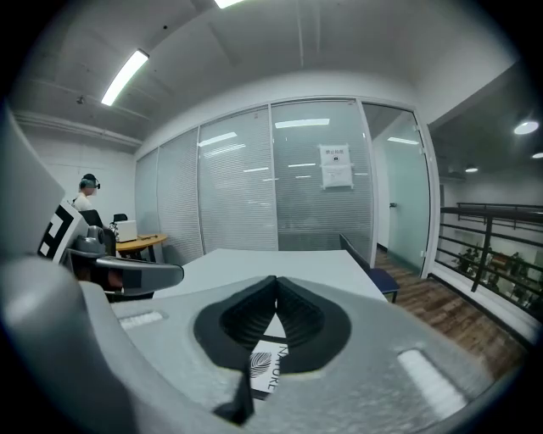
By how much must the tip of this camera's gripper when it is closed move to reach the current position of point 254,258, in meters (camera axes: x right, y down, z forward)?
(-0.124, 0.240, 0.698)

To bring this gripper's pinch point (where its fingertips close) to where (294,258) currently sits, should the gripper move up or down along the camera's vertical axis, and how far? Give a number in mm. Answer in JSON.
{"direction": "down", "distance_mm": 228}

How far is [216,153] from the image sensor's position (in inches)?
60.76

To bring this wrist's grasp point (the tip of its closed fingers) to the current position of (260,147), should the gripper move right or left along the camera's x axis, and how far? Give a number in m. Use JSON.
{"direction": "left", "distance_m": 0.152}

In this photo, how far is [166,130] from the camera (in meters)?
1.748

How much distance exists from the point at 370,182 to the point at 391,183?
49.68 inches

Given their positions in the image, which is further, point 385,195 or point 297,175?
point 385,195

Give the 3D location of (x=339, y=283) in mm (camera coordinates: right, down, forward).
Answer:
(273, 290, 463)

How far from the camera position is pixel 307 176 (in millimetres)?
1349

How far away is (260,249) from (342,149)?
1.497 meters

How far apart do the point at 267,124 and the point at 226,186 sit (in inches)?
36.92

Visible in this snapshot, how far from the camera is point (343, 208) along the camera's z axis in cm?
130.4

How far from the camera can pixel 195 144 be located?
161.5 centimetres

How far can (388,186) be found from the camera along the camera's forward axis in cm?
197.7

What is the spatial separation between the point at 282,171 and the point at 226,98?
1.482 meters

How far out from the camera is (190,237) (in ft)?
5.693

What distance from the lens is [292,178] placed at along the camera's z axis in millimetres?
1383

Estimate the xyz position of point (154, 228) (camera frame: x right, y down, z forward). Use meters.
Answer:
(-2.327, 0.281, 1.960)

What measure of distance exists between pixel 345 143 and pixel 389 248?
2.296 metres

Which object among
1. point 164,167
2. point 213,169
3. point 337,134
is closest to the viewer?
point 337,134

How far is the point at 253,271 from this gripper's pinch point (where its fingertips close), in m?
0.591

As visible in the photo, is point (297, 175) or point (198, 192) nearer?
point (297, 175)

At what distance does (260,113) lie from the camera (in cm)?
139.0

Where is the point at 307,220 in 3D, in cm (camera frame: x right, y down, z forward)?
(36.8, 7.4, 138.8)

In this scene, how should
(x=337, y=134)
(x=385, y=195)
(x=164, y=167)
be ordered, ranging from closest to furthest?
(x=337, y=134) → (x=164, y=167) → (x=385, y=195)

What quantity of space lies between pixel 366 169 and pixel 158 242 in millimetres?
2635

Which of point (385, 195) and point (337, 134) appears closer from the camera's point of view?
point (337, 134)
